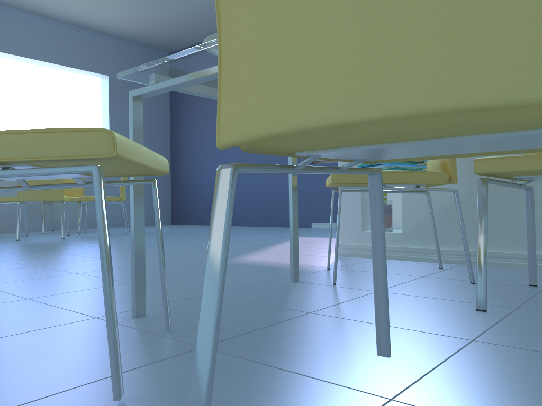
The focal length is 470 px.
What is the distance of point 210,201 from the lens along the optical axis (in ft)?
20.6

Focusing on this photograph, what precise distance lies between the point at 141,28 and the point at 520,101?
623cm

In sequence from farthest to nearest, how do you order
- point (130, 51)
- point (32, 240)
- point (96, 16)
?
point (130, 51)
point (96, 16)
point (32, 240)

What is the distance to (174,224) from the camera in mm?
6786

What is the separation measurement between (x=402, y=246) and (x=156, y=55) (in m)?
5.51

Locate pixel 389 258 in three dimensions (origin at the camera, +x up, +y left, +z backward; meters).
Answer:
(-0.26, -0.56, -2.23)

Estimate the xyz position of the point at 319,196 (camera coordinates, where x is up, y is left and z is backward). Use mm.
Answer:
(67, -532, -5156)

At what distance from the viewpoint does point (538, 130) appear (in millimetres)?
392

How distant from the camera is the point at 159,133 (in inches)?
264

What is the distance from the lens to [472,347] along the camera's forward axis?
0.87 metres

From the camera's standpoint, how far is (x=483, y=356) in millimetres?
819

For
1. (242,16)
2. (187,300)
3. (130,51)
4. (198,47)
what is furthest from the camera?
(130,51)

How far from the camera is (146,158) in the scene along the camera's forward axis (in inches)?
32.4

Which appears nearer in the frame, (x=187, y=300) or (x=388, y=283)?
(x=187, y=300)

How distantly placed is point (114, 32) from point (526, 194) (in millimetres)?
5752

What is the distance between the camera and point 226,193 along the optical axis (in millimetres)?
477

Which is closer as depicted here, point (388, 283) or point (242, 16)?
point (242, 16)

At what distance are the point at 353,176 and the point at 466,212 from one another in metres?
0.74

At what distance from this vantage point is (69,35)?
5.70m

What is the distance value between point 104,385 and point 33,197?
3756 mm

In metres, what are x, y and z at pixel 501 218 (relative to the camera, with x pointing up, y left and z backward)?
(-0.06, -0.94, -1.92)

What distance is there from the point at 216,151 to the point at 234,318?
17.1 feet

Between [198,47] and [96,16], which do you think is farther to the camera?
[96,16]
